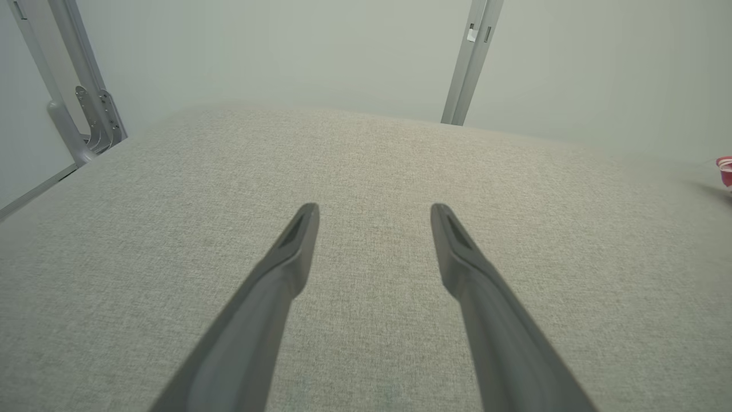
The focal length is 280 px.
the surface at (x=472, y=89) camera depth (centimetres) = 75
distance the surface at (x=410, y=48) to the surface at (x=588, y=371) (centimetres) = 71
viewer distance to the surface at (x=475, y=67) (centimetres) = 72
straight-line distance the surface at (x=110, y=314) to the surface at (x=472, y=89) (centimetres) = 82
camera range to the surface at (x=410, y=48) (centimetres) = 69
